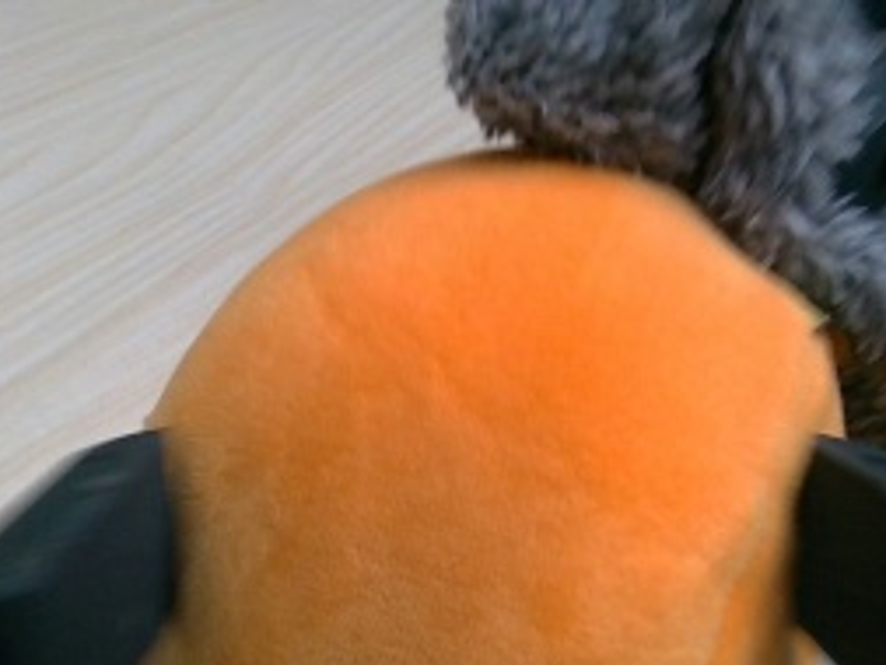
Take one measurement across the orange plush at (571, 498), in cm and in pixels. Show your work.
Real size ≈ 7.0 cm
Edge pixels: (183, 498), (793, 498)
Apparent size = 793 - 183 = 610 px
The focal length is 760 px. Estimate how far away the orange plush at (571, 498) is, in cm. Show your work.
Distance from the camera = focal length * real size / apparent size = 760 * 7.0 / 610 = 8.7 cm
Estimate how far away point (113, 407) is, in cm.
21.0
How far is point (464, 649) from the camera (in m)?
0.078
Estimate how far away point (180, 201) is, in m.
0.280
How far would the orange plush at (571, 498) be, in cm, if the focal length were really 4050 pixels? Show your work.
Distance from the camera = focal length * real size / apparent size = 4050 * 7.0 / 610 = 46.5 cm
